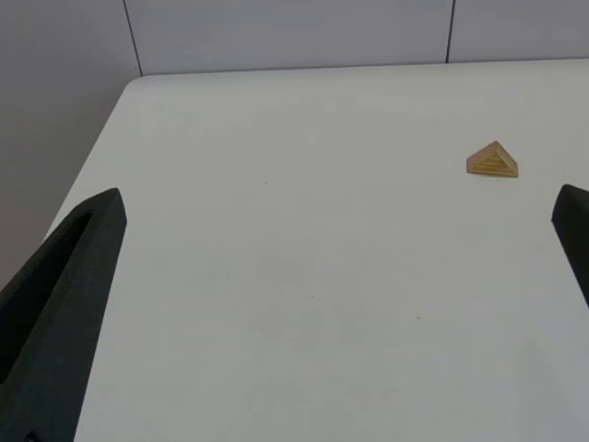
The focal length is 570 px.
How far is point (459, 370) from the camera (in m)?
0.38
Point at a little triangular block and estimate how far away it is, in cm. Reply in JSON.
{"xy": [492, 162], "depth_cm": 53.9}
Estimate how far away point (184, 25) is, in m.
0.69
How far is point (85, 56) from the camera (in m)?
0.72
